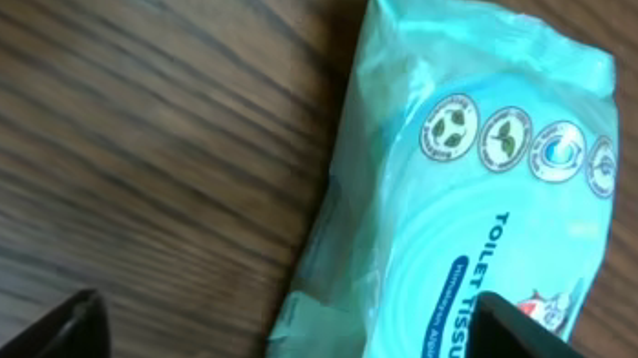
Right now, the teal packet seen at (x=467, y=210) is 0.05 meters from the gripper tips.
